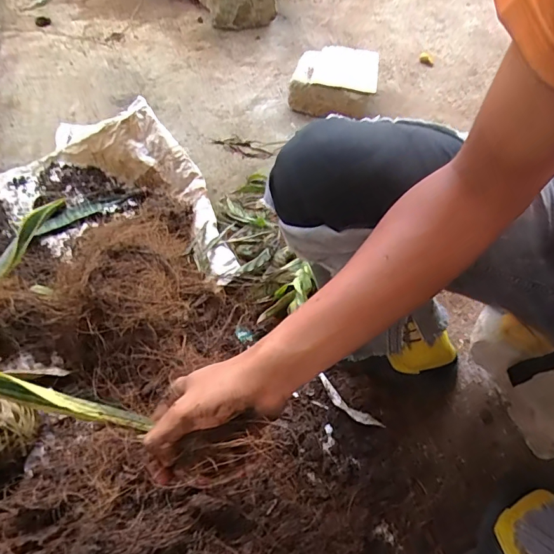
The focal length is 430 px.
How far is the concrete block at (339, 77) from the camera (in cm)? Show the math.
Edges: (289, 81), (377, 81)
True size ≈ 22.2 cm
Size in pixels = 377 − 289 = 88 px
Distance from the camera = focal length × true size / size in pixels = 430 × 22.2 / 88 = 108.5 cm
